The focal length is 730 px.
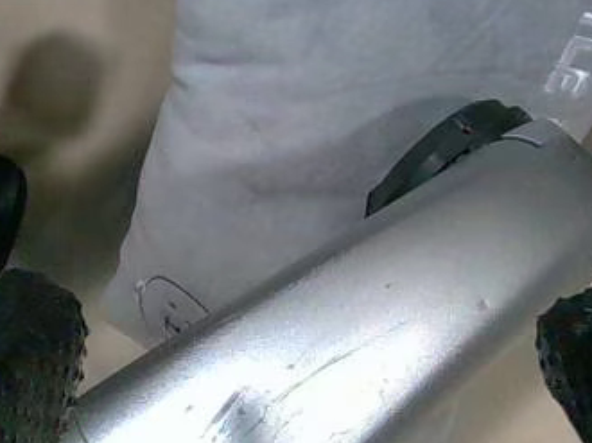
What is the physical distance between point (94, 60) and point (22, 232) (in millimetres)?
168

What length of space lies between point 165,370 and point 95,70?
0.532 meters

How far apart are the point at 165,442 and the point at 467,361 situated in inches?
3.22

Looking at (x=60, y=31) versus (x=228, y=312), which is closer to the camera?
(x=228, y=312)

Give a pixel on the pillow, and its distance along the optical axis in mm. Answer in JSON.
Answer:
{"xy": [406, 27], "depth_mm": 310}

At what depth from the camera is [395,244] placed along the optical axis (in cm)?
19.7

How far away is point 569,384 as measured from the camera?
0.095m

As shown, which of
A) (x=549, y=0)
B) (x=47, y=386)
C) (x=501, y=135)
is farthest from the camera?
(x=549, y=0)

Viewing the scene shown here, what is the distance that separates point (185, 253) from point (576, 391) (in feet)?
1.137

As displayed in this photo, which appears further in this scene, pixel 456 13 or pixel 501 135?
pixel 456 13

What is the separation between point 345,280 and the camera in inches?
7.38

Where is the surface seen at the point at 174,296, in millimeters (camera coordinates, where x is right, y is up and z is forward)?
(-76, -47, 446)

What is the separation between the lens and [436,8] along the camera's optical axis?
0.304 meters

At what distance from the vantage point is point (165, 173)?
40.4 centimetres

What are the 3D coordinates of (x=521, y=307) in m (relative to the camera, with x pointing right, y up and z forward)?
(0.062, -0.024, 0.201)

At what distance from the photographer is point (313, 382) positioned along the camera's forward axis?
17.2 centimetres

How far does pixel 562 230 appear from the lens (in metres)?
0.215

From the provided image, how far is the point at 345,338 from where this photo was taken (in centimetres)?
17.9
